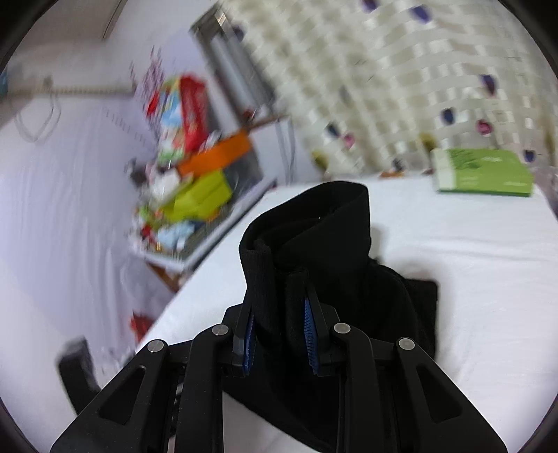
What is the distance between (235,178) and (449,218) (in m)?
0.650

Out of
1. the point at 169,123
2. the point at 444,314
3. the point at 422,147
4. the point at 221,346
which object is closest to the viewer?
the point at 221,346

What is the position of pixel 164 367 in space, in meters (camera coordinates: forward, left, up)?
(0.057, 0.040, -0.047)

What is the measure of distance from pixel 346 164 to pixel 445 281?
407 mm

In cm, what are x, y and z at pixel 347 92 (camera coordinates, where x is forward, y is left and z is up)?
(40.6, -16.5, 33.3)

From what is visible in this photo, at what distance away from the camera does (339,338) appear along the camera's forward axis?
0.071 meters

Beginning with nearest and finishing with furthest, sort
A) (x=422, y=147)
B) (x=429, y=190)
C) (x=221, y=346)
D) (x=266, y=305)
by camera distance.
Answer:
(x=221, y=346) < (x=266, y=305) < (x=429, y=190) < (x=422, y=147)

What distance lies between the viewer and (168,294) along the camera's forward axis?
118.7 cm

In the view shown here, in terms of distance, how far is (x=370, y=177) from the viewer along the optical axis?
48.9cm

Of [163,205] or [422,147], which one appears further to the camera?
[163,205]

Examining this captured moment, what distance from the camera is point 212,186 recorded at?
639 millimetres

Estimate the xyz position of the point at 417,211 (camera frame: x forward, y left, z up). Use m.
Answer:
(0.318, -0.245, 0.040)

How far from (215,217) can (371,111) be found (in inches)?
20.37

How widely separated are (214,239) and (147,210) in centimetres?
39.6

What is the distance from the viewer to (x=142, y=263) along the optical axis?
1.045 meters

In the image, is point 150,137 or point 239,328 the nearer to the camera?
point 239,328

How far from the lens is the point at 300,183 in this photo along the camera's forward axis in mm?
768

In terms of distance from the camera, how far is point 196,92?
62.0 cm

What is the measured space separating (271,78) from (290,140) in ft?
0.866

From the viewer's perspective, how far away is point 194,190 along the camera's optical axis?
58.9 cm

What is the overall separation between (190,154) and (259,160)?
265mm

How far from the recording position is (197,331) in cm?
30.6
